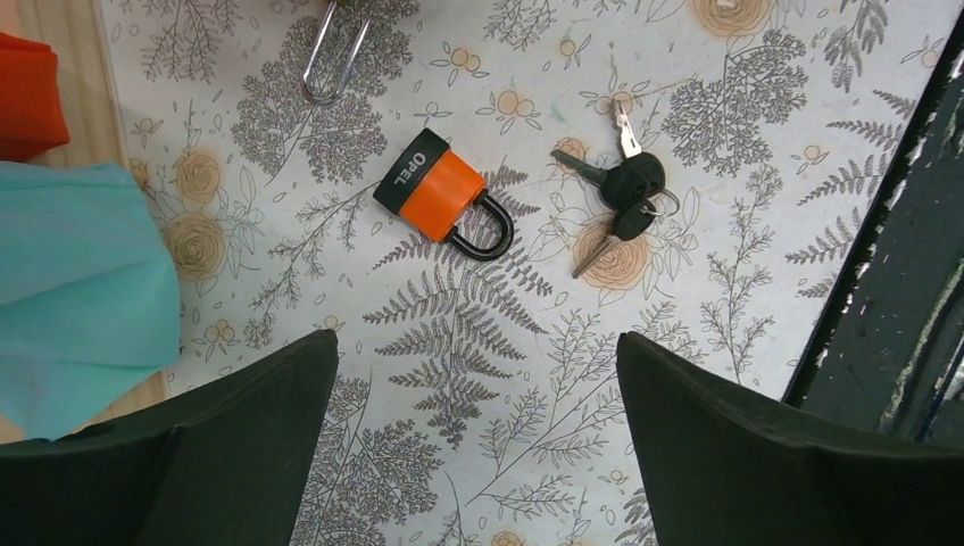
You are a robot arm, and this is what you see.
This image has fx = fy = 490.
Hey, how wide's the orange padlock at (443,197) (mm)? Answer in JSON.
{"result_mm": 41}
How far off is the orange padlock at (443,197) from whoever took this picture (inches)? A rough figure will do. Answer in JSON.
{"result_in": 10}
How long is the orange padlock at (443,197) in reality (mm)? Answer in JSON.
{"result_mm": 72}
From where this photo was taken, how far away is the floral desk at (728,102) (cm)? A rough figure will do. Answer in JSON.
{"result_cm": 26}
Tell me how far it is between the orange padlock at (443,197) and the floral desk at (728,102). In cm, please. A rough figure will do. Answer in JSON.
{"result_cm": 16}
